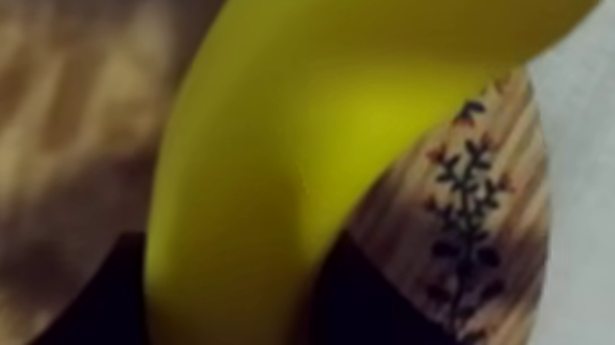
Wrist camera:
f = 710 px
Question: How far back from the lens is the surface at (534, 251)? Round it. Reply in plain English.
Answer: The estimated depth of the surface at (534, 251) from the camera is 8 in.

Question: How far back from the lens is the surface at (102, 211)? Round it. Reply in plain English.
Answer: The estimated depth of the surface at (102, 211) from the camera is 8 in.

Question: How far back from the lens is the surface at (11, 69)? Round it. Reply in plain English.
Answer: The estimated depth of the surface at (11, 69) from the camera is 7 in.

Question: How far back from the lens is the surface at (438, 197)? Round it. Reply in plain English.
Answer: The estimated depth of the surface at (438, 197) from the camera is 8 in.

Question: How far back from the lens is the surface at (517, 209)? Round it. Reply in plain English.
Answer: The estimated depth of the surface at (517, 209) from the camera is 8 in.

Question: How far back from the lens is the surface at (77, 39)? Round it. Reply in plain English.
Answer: The estimated depth of the surface at (77, 39) from the camera is 7 in.

